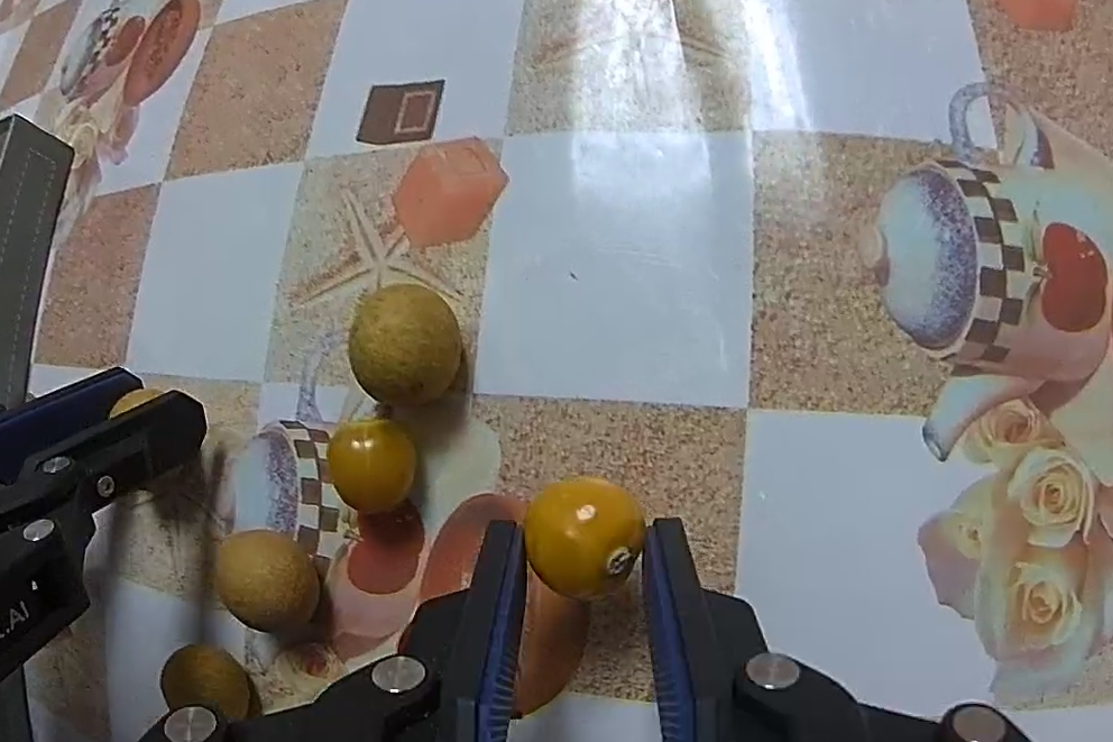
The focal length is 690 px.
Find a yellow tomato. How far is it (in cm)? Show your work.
Position in the image: (583, 538)
Opposite edges: (584, 476), (584, 602)
Size in the image = 602 − 476 = 126 px
True size ≈ 2.2 cm
Depth = focal length × true size ÷ size in the image = 690 × 2.2 ÷ 126 = 12.0 cm
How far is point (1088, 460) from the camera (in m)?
0.124
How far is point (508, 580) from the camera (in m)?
0.101
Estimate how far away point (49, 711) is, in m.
0.178
